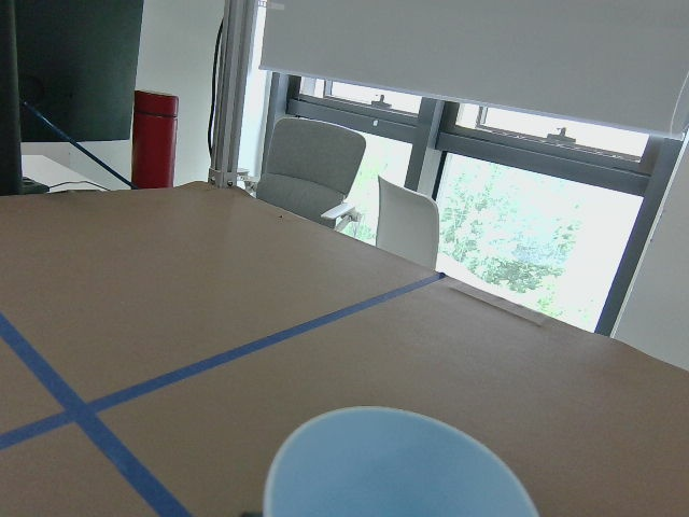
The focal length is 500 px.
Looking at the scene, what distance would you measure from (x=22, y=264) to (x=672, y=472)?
497mm

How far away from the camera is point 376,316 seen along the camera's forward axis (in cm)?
44.1

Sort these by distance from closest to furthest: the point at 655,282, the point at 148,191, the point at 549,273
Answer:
the point at 148,191 < the point at 655,282 < the point at 549,273

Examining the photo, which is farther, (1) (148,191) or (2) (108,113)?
(2) (108,113)

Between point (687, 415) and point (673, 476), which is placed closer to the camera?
point (673, 476)

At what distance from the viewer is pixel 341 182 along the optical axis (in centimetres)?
201.2

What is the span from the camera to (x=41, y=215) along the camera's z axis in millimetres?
530

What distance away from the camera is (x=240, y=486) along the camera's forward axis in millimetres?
233

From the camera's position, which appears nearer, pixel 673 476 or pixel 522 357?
pixel 673 476

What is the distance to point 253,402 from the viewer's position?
0.966 ft

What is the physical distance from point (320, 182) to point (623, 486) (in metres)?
1.83

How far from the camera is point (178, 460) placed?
9.51 inches

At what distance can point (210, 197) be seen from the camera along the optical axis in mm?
729

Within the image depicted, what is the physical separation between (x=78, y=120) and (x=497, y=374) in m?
0.76

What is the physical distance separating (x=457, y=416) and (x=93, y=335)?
245 mm

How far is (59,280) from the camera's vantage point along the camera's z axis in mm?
396

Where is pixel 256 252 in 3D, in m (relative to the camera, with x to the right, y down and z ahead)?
(-0.096, -0.004, 0.542)

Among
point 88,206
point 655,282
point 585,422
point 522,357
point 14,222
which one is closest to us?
point 585,422

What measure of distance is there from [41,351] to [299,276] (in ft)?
0.80

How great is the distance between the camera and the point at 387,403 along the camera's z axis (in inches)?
12.61

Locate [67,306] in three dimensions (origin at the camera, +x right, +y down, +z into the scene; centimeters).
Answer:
(-20.1, 3.6, 36.0)

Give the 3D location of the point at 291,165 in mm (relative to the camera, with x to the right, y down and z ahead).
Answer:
(-225, -383, 2083)

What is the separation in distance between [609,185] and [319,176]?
1068 millimetres
